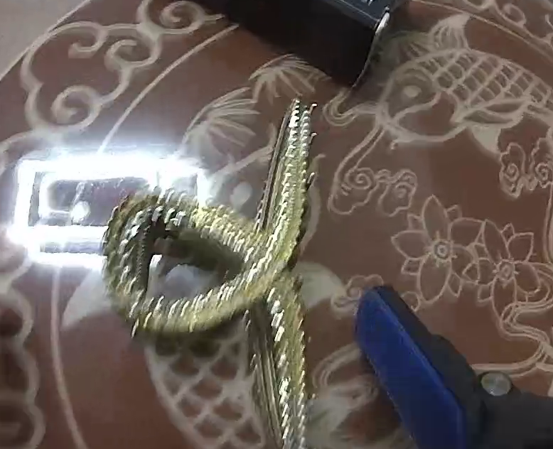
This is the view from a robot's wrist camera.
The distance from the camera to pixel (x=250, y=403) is 11.5 centimetres.
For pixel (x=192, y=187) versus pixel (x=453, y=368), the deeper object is pixel (x=192, y=187).
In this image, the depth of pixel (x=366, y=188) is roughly 14.0 centimetres.
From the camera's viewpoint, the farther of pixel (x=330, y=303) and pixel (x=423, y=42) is pixel (x=423, y=42).
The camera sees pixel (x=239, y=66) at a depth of 14.8 centimetres.
